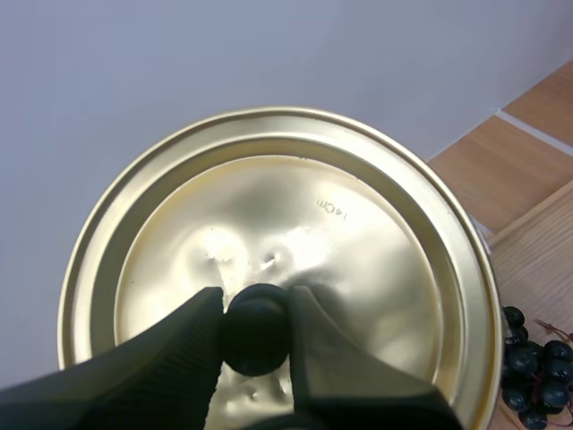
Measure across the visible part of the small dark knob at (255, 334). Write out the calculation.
True span: about 3.1 cm
Opposite edges: (255, 285), (255, 376)
Span in pixels = 376 - 285 = 91 px
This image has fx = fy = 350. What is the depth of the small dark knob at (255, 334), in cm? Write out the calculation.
Distance from the camera = focal length * true span / span in pixels = 350 * 3.1 / 91 = 11.9 cm
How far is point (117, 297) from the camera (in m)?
0.153
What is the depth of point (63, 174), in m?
0.261
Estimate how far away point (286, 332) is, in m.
0.113
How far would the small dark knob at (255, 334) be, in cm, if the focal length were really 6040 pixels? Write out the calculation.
Distance from the camera = focal length * true span / span in pixels = 6040 * 3.1 / 91 = 205.8 cm
